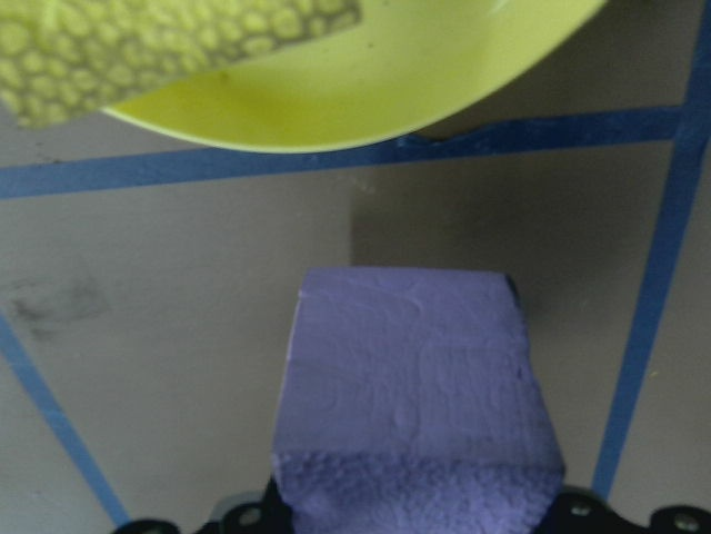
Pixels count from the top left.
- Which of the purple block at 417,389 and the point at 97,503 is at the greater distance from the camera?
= point at 97,503
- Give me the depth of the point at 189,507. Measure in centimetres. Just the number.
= 25.5
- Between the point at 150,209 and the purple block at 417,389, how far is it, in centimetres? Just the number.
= 10.4
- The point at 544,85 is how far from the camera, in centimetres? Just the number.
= 13.8
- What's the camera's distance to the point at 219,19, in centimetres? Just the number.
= 7.2
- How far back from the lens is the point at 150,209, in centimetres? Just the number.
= 16.1
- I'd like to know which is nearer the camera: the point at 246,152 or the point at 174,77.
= point at 174,77
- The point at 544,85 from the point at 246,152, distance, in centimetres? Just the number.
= 8.5
